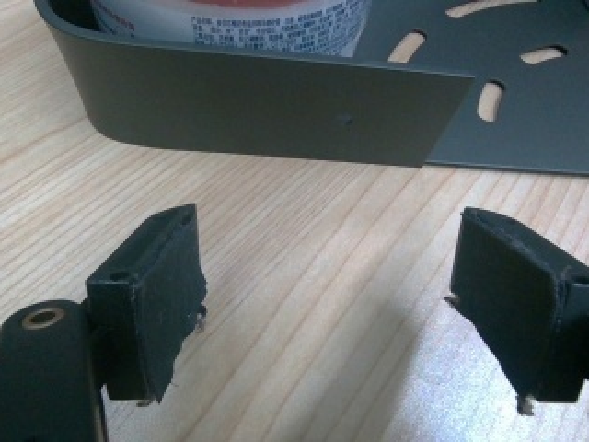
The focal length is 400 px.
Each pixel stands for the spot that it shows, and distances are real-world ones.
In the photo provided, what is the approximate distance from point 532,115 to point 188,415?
0.16 metres

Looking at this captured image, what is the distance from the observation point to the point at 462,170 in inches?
5.65

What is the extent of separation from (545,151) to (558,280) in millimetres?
106

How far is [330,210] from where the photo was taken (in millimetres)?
130

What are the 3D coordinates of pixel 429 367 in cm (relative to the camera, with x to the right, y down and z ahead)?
(3.7, 4.0, 10.8)

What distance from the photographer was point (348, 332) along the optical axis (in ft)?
0.36

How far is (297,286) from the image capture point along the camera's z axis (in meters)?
0.12

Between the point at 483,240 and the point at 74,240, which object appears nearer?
the point at 483,240

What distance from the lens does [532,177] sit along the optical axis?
0.14 meters

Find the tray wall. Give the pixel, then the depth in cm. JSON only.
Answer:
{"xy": [269, 102], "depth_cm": 11.6}

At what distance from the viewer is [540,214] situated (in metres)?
0.14

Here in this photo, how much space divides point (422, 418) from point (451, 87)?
0.289ft

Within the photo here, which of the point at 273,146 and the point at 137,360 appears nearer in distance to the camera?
the point at 137,360

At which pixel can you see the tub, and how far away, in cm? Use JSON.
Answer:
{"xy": [269, 21], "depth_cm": 9.9}

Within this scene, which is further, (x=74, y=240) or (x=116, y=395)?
(x=74, y=240)

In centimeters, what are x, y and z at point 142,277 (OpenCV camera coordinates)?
(-2.4, 0.9, 6.3)

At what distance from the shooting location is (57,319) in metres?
0.06

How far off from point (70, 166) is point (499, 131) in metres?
0.15

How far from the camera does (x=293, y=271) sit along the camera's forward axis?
118 millimetres
